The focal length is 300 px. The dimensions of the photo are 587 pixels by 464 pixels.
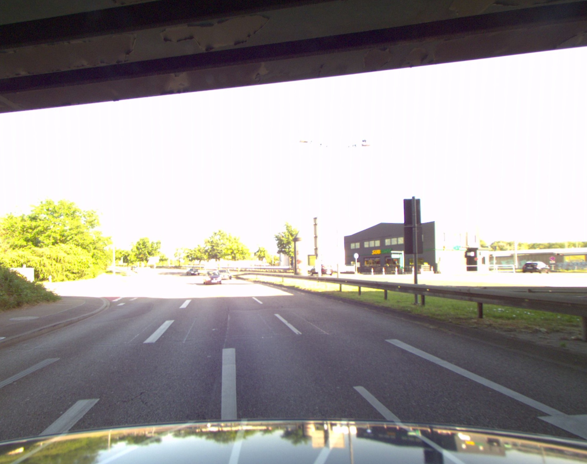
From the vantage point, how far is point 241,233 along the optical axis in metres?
52.0

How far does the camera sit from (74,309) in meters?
11.0

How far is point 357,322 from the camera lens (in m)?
8.68

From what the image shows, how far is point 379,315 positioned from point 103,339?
26.3 feet

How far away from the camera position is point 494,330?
6.77m

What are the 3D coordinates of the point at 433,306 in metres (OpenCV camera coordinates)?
(4.61, 2.58, 10.79)

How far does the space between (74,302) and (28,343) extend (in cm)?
961

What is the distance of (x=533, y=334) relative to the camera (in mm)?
6466

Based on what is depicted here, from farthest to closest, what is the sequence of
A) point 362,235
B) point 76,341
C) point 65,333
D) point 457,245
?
1. point 362,235
2. point 457,245
3. point 65,333
4. point 76,341

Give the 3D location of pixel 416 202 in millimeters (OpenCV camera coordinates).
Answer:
(3889, -902, 10825)

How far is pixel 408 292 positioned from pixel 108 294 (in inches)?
781

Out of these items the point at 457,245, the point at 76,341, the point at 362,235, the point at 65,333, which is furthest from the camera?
the point at 362,235

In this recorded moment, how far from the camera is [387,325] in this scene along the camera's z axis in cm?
815

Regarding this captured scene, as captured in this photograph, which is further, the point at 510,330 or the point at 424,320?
the point at 424,320

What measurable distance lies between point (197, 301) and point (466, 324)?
11.4 m

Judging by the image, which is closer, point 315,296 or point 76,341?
point 76,341

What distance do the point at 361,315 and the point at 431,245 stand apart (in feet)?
130

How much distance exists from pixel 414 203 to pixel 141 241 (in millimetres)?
52539

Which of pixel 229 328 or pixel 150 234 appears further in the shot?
pixel 150 234

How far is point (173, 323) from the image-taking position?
868 cm

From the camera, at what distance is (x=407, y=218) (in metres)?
10.6

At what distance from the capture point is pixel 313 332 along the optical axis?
7315 millimetres

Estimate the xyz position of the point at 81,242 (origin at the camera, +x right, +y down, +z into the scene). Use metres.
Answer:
(-36.12, 1.60, 45.63)
